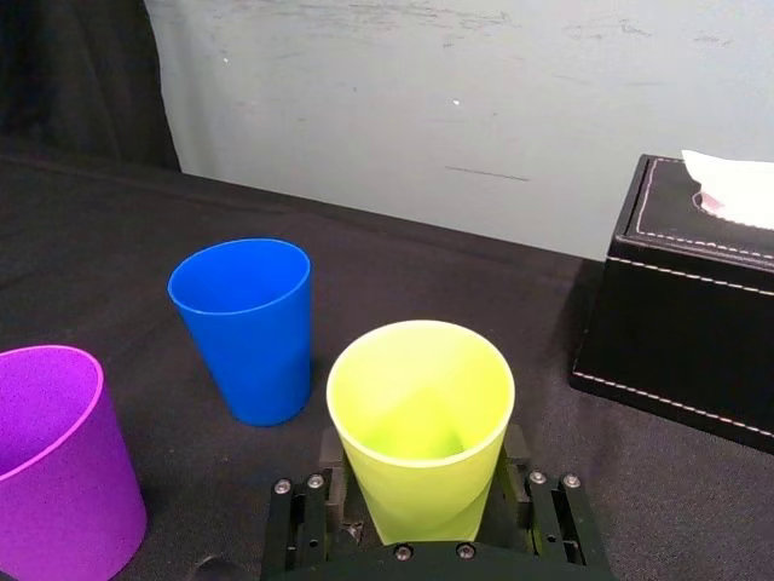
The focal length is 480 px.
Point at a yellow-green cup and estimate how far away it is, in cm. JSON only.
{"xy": [422, 423], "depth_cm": 18.6}
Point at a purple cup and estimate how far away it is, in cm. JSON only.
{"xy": [55, 467], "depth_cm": 14.1}
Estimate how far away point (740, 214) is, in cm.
22.5
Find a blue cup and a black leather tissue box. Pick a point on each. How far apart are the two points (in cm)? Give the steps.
Blue cup: pixel (242, 328), depth: about 19.8 cm
Black leather tissue box: pixel (702, 304), depth: about 20.8 cm
Gap in the image plane: about 19.9 cm
Depth gap = 20.8 - 19.8 = 1.0 cm
Distance = sqrt(gap in the image plane^2 + depth gap^2) = sqrt(19.9^2 + 1.0^2) = 19.9 cm
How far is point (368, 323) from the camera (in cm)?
31.7
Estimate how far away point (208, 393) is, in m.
0.266
